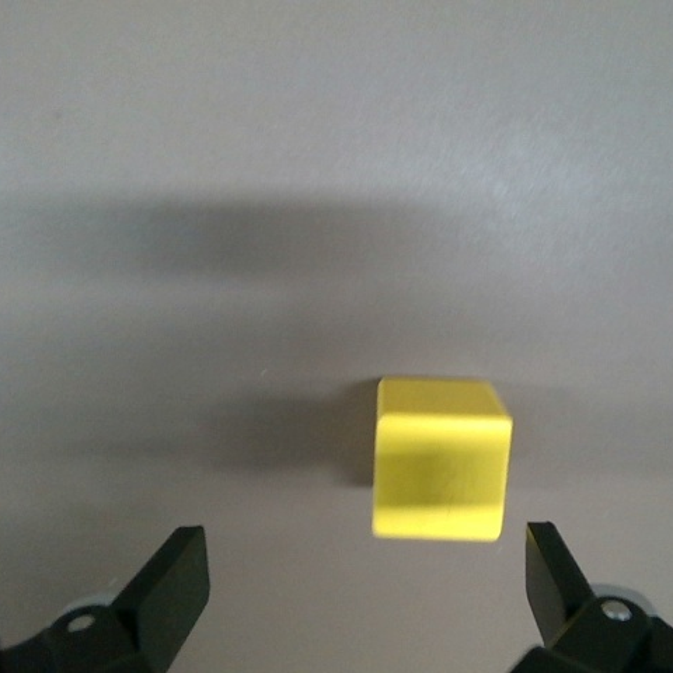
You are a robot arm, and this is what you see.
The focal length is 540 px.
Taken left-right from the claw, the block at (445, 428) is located 2.6 cm right.
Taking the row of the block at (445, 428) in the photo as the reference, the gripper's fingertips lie below it.
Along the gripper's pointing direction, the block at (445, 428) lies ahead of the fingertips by 3.7 cm.
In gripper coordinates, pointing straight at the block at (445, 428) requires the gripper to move up.
